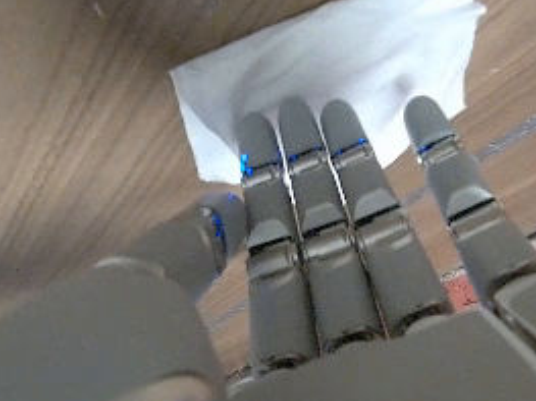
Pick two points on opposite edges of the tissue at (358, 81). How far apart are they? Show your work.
Actual span ≈ 11.3 cm
Endpoints: (185, 132), (471, 48)
Span in pixels = √((471 - 185)² + (132 - 48)²) = 298 px
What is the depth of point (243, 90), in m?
0.158
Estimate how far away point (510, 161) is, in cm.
31.0
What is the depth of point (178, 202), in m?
0.243
